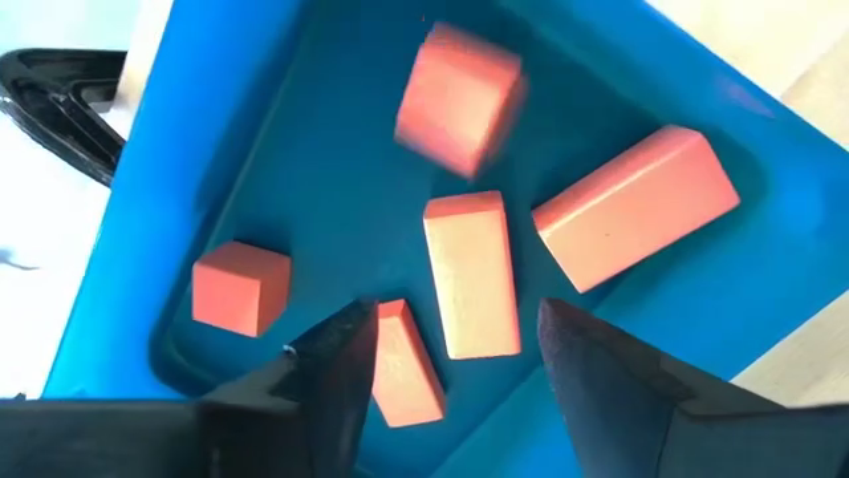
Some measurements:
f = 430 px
Based on the image, should the gripper go right or left to line up with the long bar?
Right

Where the orange-red blocks at <467, 274> currently is, that's where the long bar at <636, 205> should go; what's the move in the camera's left/right, up/down and forward/back directions? Answer in centimetres.
5.6 cm to the left / 2.4 cm down / 1.5 cm forward

As seen in the frame, should the blurred orange-red cube at <458, 96> be carried up or down to reach the orange-red blocks?
Down

Consider the long bar. Is the blurred orange-red cube at <458, 96> to its right or its left in the image?
Left

